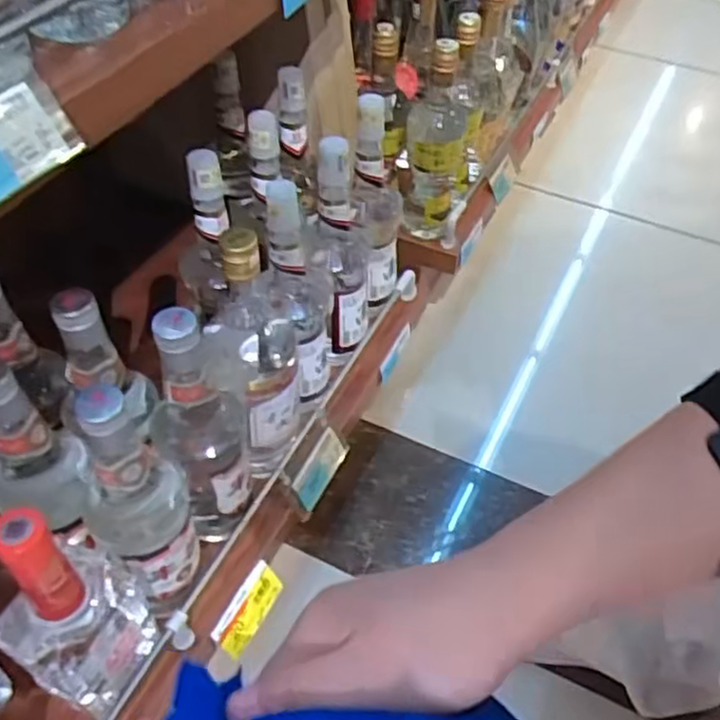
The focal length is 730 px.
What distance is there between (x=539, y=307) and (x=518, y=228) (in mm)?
154

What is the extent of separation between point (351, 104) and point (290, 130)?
0.129 metres

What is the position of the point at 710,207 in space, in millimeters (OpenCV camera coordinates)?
(621, -270, 1294)

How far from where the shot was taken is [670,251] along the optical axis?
124.0 cm

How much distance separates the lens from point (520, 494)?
902 mm

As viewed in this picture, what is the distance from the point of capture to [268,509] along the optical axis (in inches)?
27.88

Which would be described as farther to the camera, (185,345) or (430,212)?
(430,212)

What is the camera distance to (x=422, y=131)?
92.6 centimetres

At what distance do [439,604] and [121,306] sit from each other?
0.741m

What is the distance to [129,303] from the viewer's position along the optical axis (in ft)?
3.037

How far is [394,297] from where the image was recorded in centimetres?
88.7

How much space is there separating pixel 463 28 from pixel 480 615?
804 mm

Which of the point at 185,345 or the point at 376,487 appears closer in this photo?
the point at 185,345

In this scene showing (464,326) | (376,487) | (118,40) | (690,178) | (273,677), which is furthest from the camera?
(690,178)

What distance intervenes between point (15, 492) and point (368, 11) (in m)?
0.737

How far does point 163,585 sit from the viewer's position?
1.962 feet

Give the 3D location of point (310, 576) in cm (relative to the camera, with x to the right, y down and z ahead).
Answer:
(-5.8, 25.2, 85.3)

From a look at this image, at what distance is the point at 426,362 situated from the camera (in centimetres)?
109.5

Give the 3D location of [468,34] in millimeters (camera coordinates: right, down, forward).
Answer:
(135, -404, 908)

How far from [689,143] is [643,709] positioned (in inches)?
43.52

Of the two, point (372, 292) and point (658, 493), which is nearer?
point (658, 493)

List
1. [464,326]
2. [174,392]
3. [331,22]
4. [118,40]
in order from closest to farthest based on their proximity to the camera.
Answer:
[118,40] < [174,392] < [331,22] < [464,326]

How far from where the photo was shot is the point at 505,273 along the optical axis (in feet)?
4.029
